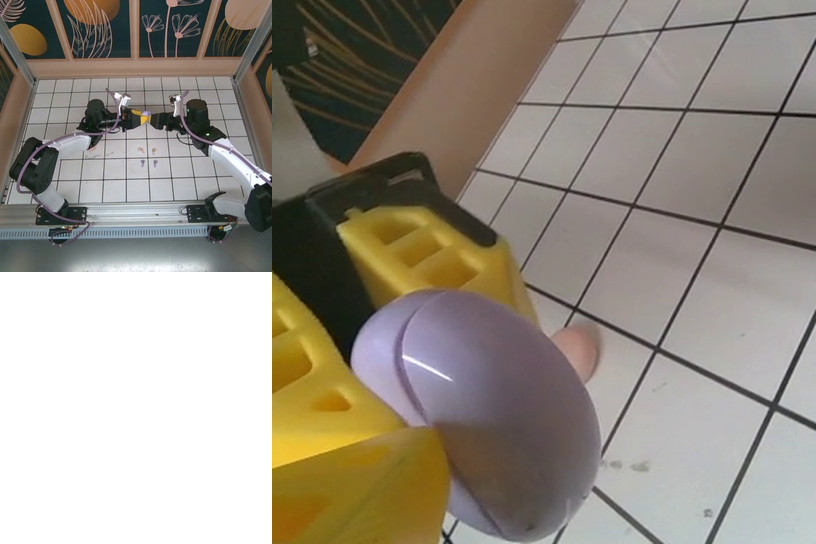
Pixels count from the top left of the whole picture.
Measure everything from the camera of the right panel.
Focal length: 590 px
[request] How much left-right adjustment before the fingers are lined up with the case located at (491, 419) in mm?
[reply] 23 mm to the left.
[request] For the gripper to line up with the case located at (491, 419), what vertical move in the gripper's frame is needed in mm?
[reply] 8 mm up.
